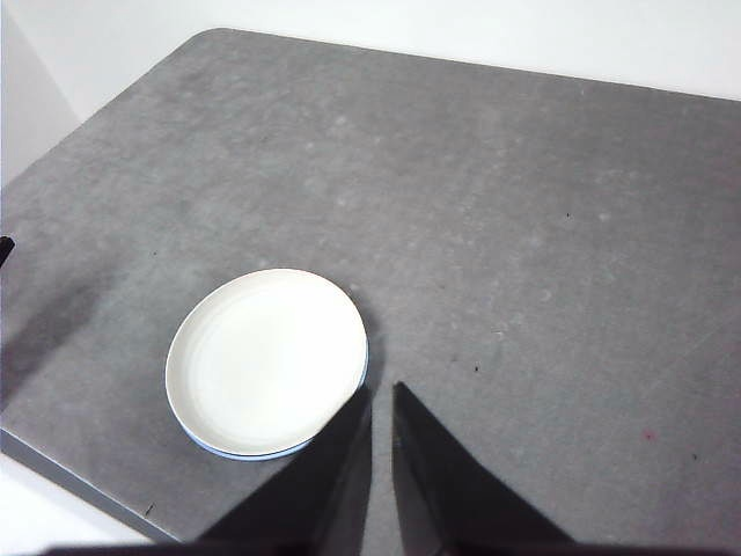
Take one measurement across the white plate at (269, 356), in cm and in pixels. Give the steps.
Real span ≈ 20.7 cm
Edge pixels: (190, 435), (338, 287)
Span in the image = √((338 - 190)² + (435 - 287)²) = 209 px
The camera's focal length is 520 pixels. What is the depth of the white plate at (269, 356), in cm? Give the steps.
Depth = focal length × real span / span in the image = 520 × 20.7 / 209 = 51.5 cm
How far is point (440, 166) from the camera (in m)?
0.70
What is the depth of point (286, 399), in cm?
51.9
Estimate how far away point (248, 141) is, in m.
0.78
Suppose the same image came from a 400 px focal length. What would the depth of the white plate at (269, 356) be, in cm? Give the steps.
Depth = focal length × real span / span in the image = 400 × 20.7 / 209 = 39.6 cm
